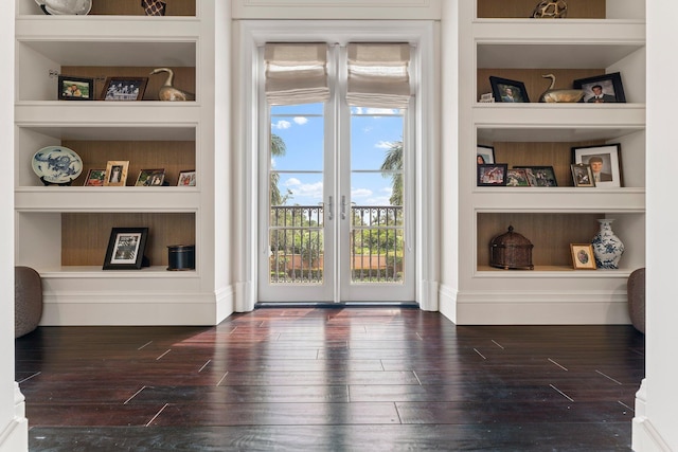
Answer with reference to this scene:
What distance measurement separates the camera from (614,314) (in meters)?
2.80

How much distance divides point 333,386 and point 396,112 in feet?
8.11

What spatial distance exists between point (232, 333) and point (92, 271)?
1.06 m

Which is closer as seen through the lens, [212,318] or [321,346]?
[321,346]

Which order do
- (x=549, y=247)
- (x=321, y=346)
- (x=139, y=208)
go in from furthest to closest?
(x=549, y=247) → (x=139, y=208) → (x=321, y=346)

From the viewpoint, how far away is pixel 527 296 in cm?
281

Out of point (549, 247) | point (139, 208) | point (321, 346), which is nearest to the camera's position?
point (321, 346)

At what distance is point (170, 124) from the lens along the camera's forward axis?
2.78 m

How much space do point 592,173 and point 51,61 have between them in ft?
12.7

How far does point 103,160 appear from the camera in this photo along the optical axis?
318cm

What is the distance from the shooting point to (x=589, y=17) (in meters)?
3.22

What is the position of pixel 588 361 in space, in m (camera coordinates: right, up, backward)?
(1.15, -0.62, -2.01)

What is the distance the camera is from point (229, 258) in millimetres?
3199

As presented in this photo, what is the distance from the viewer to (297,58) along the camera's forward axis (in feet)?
11.3

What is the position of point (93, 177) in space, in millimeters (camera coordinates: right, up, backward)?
(-1740, 346, -3098)

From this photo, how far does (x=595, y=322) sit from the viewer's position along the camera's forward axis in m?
2.80

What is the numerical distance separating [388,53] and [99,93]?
2183 millimetres

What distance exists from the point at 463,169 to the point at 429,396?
5.40 ft

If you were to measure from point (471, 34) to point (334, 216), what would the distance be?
1.63 meters

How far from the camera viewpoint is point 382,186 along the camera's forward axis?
140 inches

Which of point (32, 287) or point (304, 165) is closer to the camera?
point (32, 287)

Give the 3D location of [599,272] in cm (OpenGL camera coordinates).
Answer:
(168, -30, -282)

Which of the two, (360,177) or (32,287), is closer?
(32,287)
